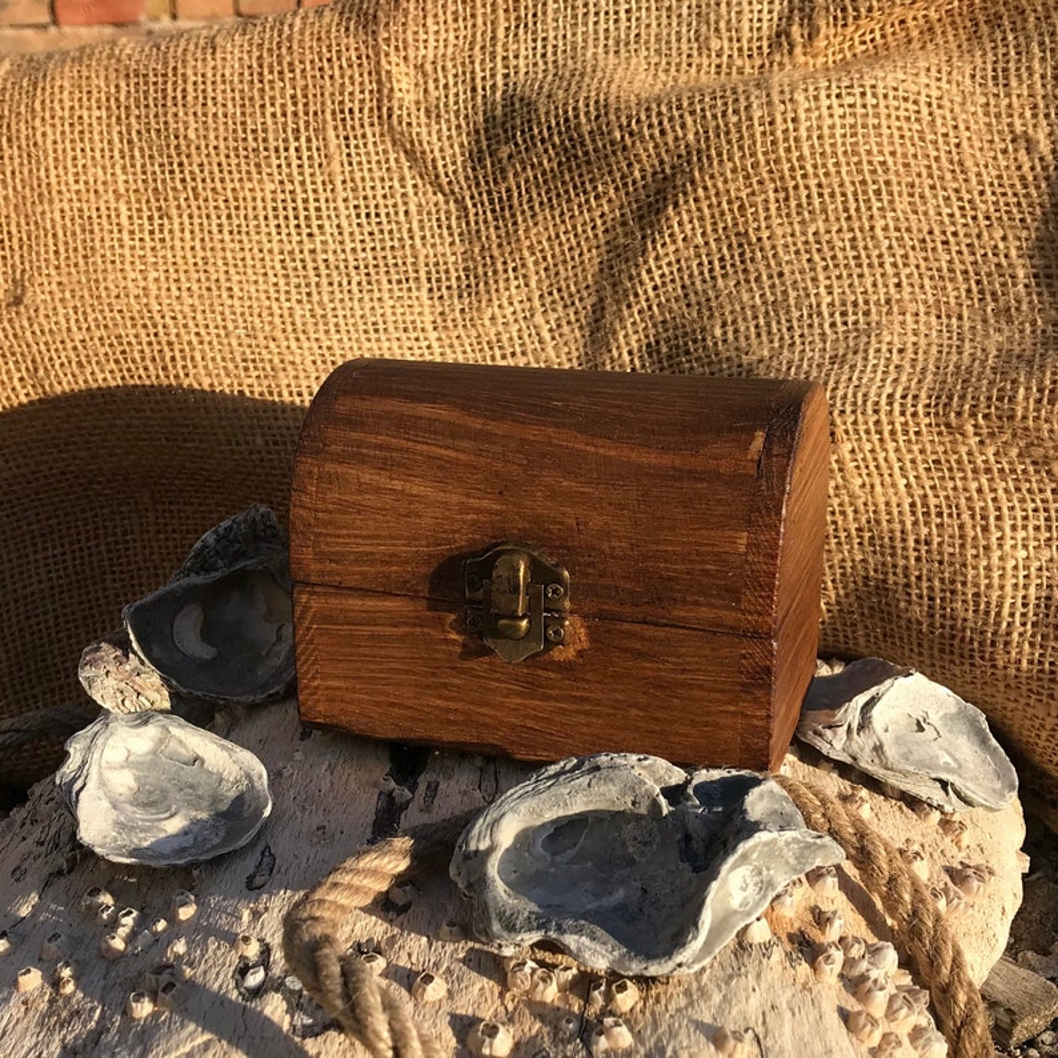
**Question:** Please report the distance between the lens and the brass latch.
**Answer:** I'd estimate 45.4cm.

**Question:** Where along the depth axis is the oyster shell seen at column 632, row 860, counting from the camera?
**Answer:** About 42.3cm.

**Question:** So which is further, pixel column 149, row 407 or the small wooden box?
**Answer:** That's pixel column 149, row 407.

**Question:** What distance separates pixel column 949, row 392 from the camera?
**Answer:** Around 51.6cm.

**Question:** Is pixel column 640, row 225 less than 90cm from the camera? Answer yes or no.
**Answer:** Yes

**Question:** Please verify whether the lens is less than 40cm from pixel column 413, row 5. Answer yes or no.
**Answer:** No

